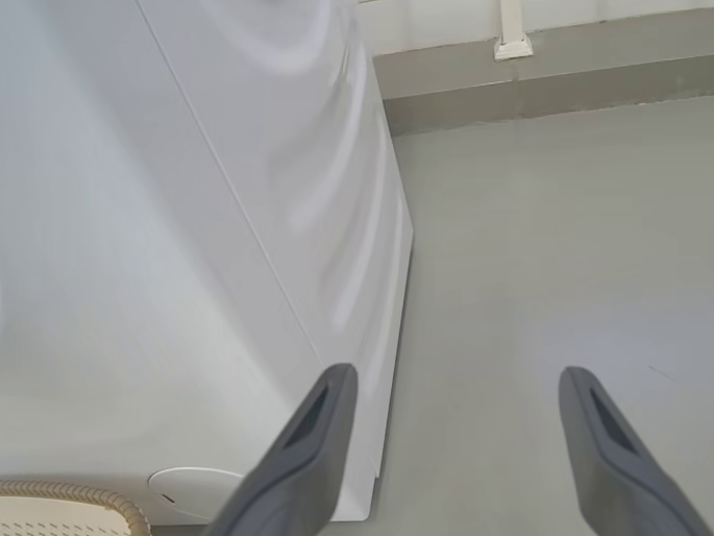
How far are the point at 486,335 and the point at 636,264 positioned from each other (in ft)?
0.670

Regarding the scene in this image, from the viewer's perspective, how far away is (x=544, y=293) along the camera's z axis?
1.915ft

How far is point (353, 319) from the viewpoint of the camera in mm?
434

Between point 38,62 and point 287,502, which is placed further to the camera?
point 38,62

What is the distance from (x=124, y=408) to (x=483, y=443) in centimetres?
29.7

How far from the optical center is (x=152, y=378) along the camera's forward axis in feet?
1.018

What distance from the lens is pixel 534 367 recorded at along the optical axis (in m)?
0.509

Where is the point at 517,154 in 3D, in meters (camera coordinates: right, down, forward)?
(0.262, -0.187, 0.829)

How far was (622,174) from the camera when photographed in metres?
0.715

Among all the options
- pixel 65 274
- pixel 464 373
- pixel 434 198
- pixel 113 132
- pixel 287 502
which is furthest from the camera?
pixel 434 198

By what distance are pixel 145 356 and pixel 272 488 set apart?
0.797 feet

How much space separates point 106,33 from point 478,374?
0.432 meters

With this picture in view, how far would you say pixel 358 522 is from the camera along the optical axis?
44.2 cm

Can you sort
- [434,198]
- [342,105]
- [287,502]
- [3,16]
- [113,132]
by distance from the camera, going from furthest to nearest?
[434,198] → [342,105] → [113,132] → [3,16] → [287,502]

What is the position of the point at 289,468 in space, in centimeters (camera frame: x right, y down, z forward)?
(-1.0, 3.0, 7.9)

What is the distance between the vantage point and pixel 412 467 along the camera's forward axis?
467 millimetres

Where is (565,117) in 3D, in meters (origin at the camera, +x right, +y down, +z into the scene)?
(0.365, -0.267, 0.879)

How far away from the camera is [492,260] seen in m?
0.652

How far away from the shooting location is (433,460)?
46.6 centimetres

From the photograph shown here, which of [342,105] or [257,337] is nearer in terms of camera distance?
[257,337]

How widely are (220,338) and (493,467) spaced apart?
288 mm

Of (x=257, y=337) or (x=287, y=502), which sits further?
(x=257, y=337)

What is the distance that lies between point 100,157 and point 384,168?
15.92 inches
